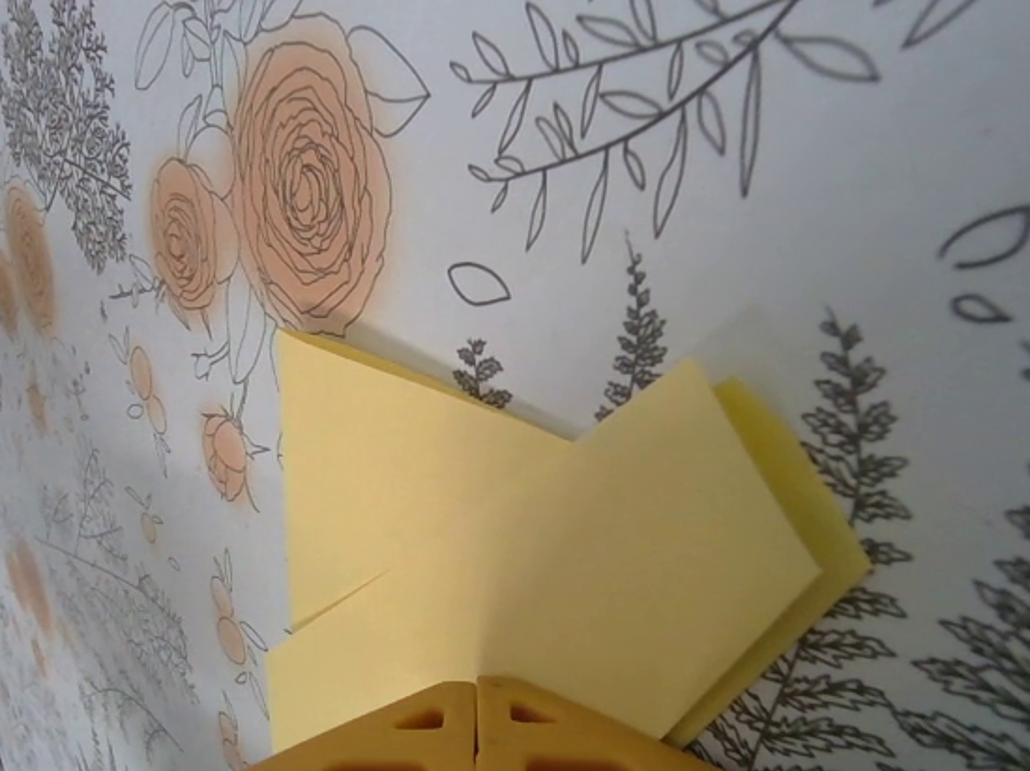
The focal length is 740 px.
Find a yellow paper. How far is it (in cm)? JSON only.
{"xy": [611, 581], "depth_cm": 7.4}
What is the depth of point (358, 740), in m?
0.075
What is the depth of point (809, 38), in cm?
5.1
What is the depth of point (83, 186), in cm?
16.1
